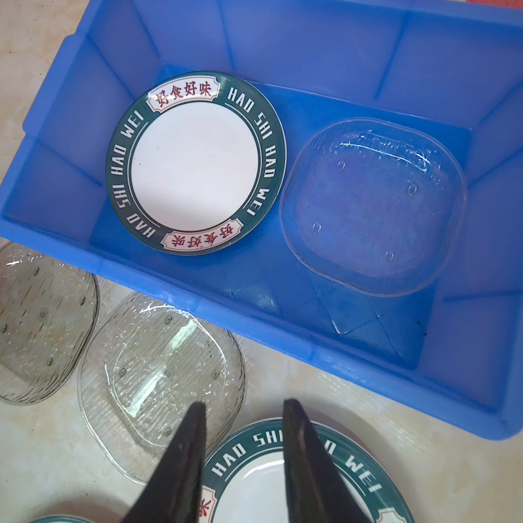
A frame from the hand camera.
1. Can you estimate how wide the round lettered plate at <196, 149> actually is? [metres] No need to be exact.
My estimate is 0.18 metres.
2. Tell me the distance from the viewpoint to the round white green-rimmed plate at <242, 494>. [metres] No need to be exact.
The camera is 0.24 metres from the round white green-rimmed plate at <242, 494>.
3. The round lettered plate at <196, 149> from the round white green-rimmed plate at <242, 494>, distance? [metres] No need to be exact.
My estimate is 0.30 metres.
